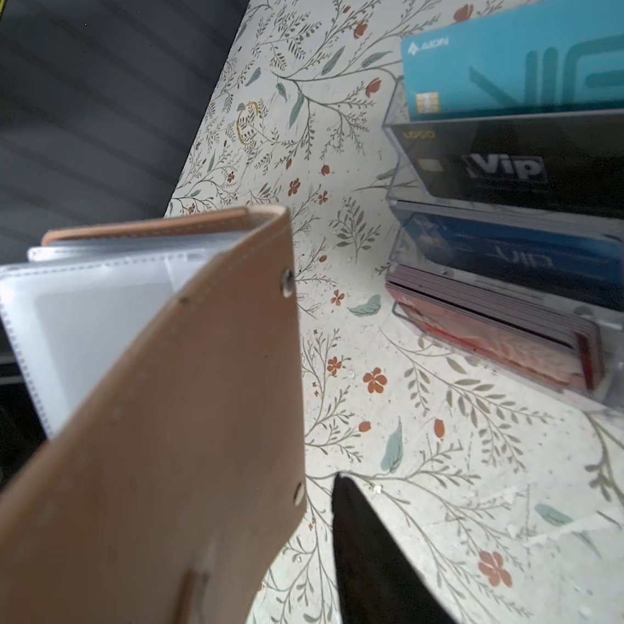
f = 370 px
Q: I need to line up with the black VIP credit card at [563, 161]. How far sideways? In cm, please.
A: Close to 11.2 cm right.
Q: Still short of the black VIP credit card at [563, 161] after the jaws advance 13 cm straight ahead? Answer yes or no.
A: No.
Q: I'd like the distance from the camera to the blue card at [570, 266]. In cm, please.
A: 14.1 cm, roughly.
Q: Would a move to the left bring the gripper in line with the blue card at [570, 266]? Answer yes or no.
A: No.
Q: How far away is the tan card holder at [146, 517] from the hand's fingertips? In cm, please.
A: 4.1 cm in a straight line.
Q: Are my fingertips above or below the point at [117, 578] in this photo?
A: The fingertips appear above the point at [117, 578] in the photo.
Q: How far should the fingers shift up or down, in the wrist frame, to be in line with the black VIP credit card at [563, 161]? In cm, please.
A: 6.6 cm up.
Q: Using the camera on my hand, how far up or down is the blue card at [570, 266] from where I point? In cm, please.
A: A correction of 3.1 cm up.
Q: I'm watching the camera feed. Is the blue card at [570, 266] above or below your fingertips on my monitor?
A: In the photo, the blue card at [570, 266] is above the fingertips.
